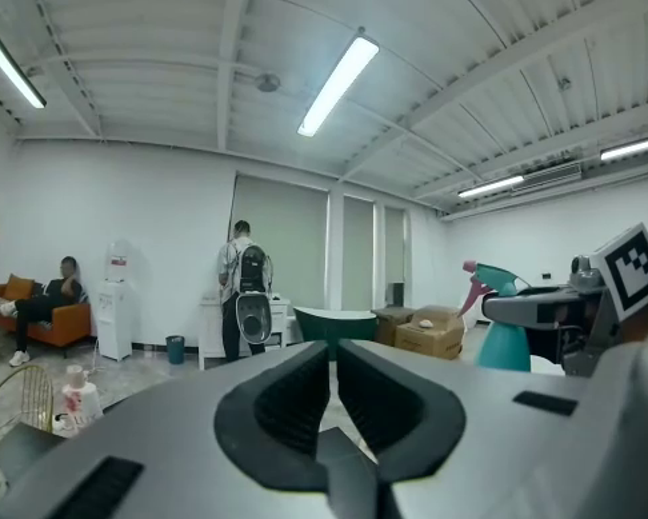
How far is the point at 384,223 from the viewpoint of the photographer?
365.1 cm

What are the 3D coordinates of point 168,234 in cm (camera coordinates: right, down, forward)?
(-197.8, -28.0, 218.3)

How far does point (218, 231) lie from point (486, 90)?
3.455 metres

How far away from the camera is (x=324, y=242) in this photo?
10.659 ft

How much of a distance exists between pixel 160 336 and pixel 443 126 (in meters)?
4.277

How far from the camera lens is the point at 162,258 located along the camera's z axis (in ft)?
7.020

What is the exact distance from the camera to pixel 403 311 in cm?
296.2

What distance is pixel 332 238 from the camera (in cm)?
317.8

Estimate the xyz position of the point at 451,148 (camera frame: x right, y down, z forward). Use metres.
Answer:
(1.767, -1.490, 2.236)

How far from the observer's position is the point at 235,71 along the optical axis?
4.123 ft

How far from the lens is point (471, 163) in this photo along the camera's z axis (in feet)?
8.237

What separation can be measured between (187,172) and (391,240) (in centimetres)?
362.2

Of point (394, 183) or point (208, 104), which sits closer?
point (208, 104)

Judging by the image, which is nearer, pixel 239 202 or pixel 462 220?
pixel 239 202

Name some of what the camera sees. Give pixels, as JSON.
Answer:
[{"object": "bottle", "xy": [500, 328]}]

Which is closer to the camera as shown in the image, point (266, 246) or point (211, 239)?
point (211, 239)

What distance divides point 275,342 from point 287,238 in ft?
4.810

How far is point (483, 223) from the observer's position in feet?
12.045
